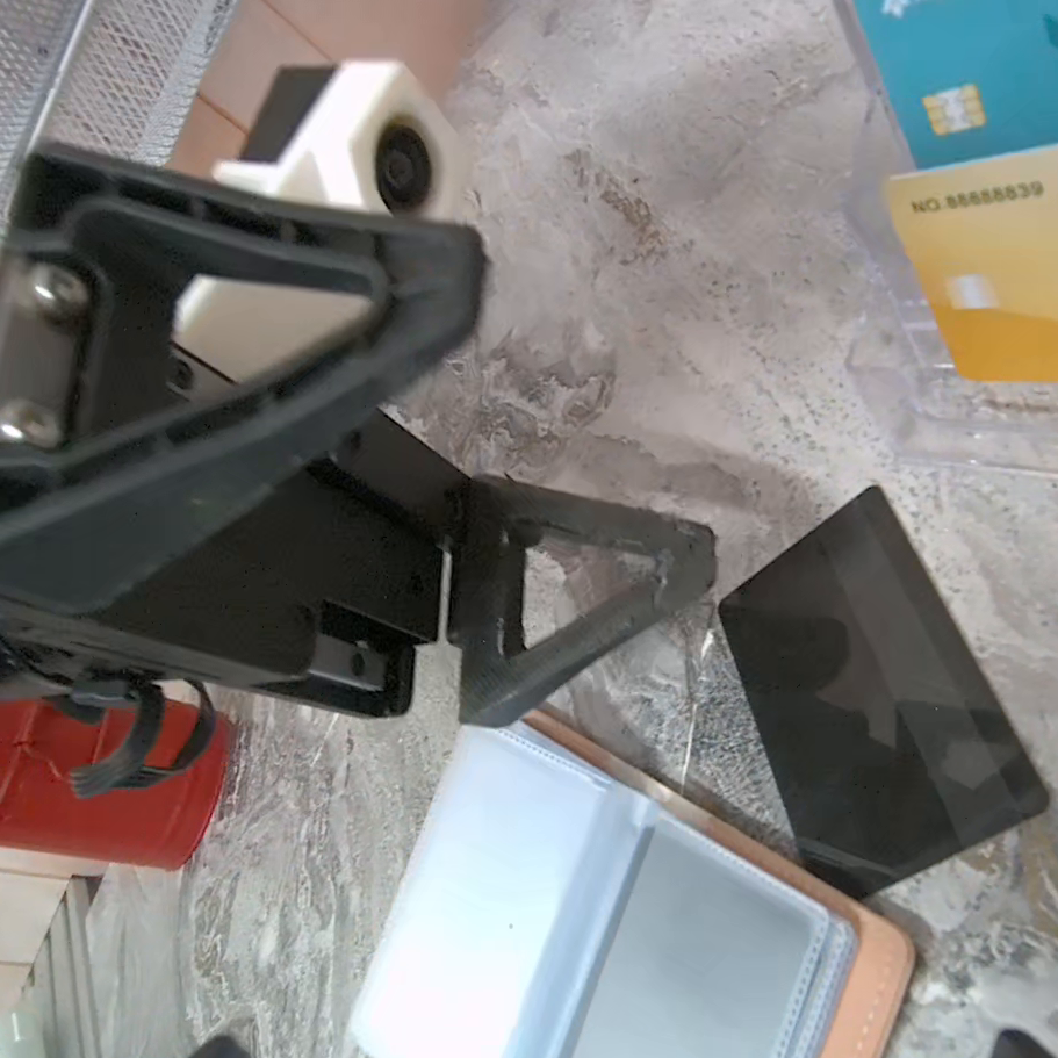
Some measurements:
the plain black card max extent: 3.3 inches
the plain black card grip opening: 2.1 inches
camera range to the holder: 7.4 inches
